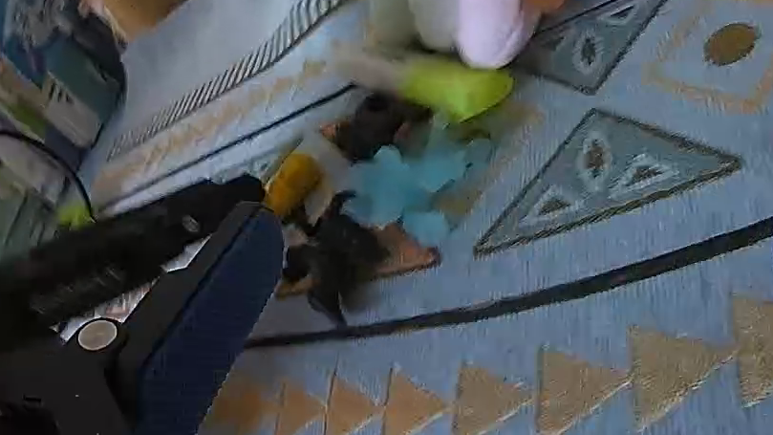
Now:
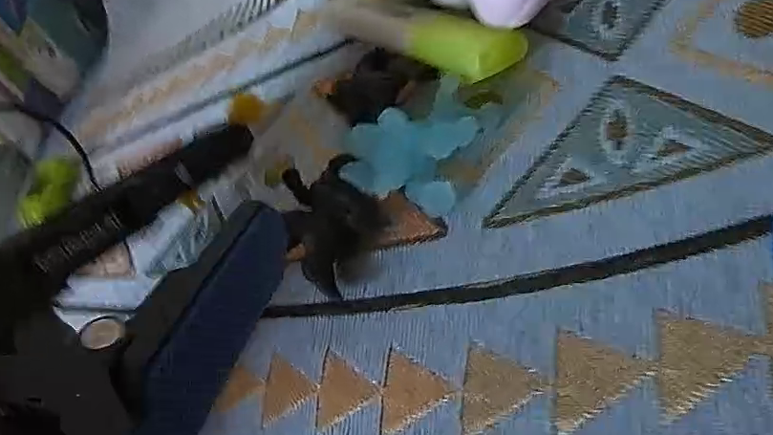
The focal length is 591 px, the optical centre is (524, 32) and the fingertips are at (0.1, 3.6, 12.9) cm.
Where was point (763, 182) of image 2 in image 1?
[732, 200]
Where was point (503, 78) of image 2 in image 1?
[489, 115]
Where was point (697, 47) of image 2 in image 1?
[669, 77]
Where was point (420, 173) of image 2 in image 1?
[415, 206]
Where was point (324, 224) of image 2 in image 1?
[328, 256]
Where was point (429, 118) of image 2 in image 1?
[422, 155]
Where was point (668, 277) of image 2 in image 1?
[641, 294]
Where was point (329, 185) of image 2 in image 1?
[332, 221]
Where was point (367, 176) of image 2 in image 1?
[365, 210]
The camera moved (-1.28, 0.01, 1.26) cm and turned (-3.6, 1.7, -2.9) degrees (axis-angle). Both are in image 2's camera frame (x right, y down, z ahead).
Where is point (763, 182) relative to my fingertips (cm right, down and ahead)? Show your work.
Match in image 1: (732, 200)
Lens distortion: too large to triangulate
Depth by eye: about 14.0 cm
Right of the camera: about 6.2 cm
Down from the camera: about 3.9 cm
From the fingertips = (right, down, depth) - fingertips = (6.2, 3.9, 14.0) - (0.1, 3.6, 12.9) = (6.1, 0.3, 1.1) cm
If I closed now, would that point be between the fingertips? no
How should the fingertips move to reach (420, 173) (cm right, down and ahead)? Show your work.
Match in image 1: (415, 206)
Lens distortion: too large to triangulate
Depth by eye: about 18.5 cm
Right of the camera: about -3.4 cm
Down from the camera: about 4.6 cm
From the fingertips = (right, down, depth) - fingertips = (-3.4, 4.6, 18.5) - (0.1, 3.6, 12.9) = (-3.5, 1.0, 5.6) cm
If I closed now, would that point be between the fingertips? no
